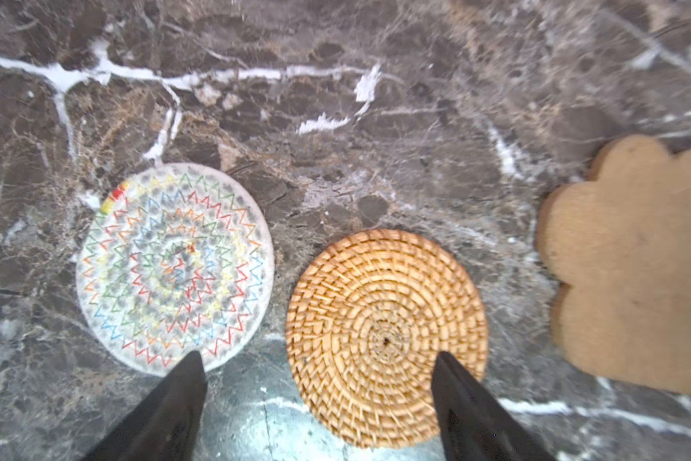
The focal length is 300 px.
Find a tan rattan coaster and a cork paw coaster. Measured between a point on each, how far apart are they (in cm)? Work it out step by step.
Tan rattan coaster: at (384, 304), depth ~ 15.9 cm
Cork paw coaster: at (645, 234), depth ~ 15.6 cm
Offset in the image plane ~ 14.0 cm
Depth offset = 15.9 - 15.6 = 0.3 cm
Distance = sqrt(offset in the image plane**2 + depth offset**2) = sqrt(14.0**2 + 0.3**2) = 14.0 cm
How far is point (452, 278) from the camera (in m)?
0.158
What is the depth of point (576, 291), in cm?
15.5
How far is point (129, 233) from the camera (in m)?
0.160
